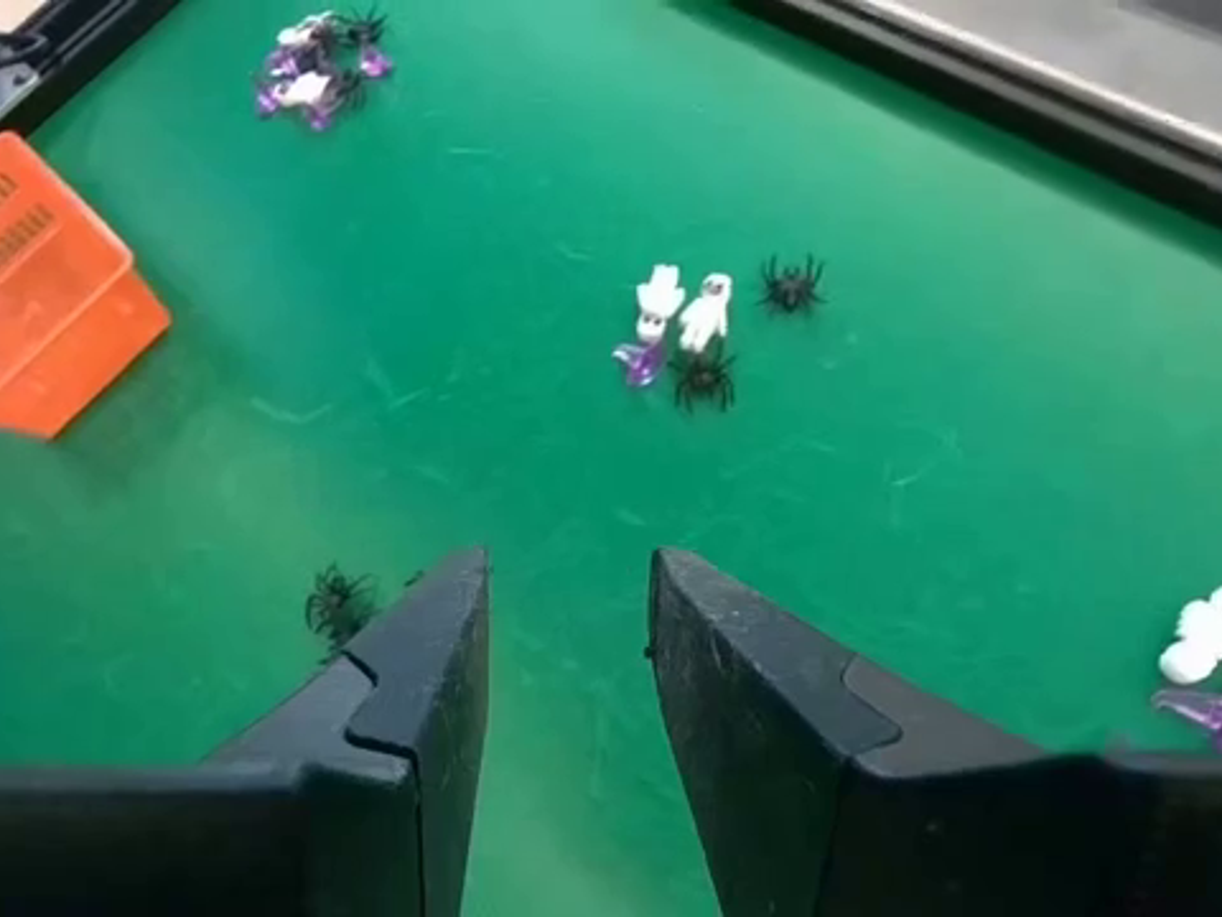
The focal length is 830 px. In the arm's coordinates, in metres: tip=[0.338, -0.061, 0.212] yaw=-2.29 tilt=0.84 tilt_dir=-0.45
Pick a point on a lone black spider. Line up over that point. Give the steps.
Lone black spider: pixel (337, 604)
Going straight down, the gripper lands at: (710, 749)
Gap right in the picture ≈ -0.149 m
Gap up in the picture ≈ 0.062 m
Picture right, in the arm's axes = (cos(yaw), sin(yaw)) = (cos(-2.29), sin(-2.29)) = (-0.659, -0.752)
Picture up, in the arm's axes = (-sin(yaw), cos(yaw)) = (0.752, -0.659)
Move = gap right × picture right + gap up × picture up = -0.149 × (-0.659, -0.752) + 0.062 × (0.752, -0.659) = (0.145, 0.071) m
Target = tip + move = (0.338, -0.061) + (0.145, 0.071) = (0.483, 0.010) m
Length of the move = √(0.145² + 0.071²) = 0.161 m
Lined up to begin with (within 0.02 m)? 0.161 ≥ 0.02, so no
